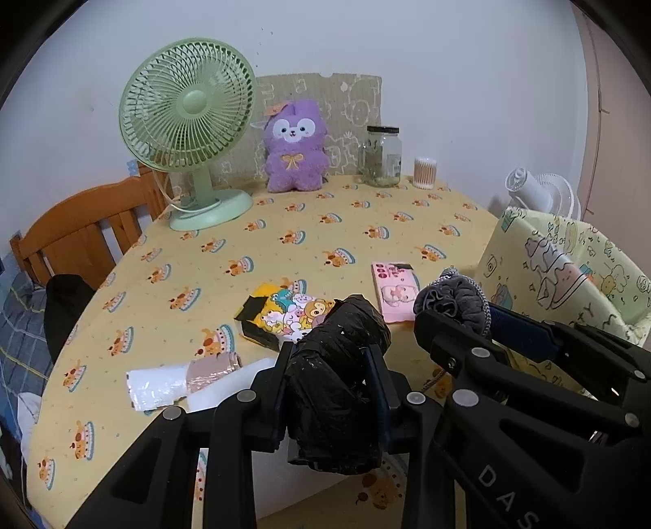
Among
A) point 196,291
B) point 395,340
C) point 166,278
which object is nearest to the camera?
point 395,340

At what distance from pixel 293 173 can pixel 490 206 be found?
695 mm

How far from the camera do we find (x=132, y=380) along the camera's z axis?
5.39 inches

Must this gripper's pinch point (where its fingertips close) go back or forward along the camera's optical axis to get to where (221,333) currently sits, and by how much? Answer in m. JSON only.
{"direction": "forward", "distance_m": 0.074}

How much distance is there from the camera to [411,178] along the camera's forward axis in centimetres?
60.3

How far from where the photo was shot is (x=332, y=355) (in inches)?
4.06

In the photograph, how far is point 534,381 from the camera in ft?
0.160

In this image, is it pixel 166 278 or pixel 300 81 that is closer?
pixel 166 278

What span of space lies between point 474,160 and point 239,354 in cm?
81.5

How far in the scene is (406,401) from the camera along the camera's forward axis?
0.235 feet

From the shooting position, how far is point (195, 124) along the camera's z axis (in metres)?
0.258

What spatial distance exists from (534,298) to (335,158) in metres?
0.571

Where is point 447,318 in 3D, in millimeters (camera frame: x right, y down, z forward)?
(54, 15, 104)

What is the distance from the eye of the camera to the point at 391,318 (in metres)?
0.206

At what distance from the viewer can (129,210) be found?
0.514 metres

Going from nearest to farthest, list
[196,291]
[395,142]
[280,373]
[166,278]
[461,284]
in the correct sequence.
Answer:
[280,373] → [461,284] → [196,291] → [166,278] → [395,142]

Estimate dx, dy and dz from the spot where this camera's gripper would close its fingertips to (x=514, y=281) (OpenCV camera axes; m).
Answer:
(0.149, -0.037, 0.030)

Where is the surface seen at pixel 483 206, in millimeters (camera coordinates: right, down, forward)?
(542, -274, 724)

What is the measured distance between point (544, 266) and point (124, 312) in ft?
1.320

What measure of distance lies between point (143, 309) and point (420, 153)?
714mm

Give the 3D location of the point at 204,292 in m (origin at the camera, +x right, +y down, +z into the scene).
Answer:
(-0.133, 0.009, 0.248)

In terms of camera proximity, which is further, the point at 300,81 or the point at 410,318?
the point at 300,81

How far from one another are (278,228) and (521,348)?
0.340 metres

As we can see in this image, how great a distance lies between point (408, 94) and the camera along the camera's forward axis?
0.489m

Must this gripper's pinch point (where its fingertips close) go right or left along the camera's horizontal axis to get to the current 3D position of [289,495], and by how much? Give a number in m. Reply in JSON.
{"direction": "left", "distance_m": 0.020}

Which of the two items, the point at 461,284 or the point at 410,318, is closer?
the point at 461,284

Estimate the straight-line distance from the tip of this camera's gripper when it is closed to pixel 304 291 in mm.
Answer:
121
